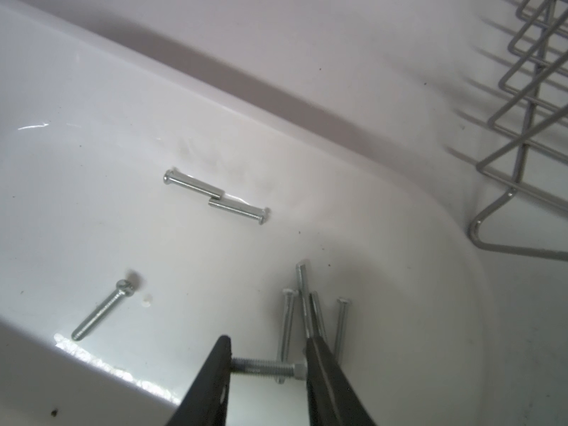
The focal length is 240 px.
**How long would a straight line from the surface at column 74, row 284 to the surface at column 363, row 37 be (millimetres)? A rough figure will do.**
228 mm

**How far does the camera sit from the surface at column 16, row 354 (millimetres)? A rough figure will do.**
108 mm

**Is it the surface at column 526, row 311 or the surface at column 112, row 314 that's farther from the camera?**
The surface at column 526, row 311

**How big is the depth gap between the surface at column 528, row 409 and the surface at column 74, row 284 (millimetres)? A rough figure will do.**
26 mm

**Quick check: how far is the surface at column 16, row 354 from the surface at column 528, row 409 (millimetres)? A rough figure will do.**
270 mm

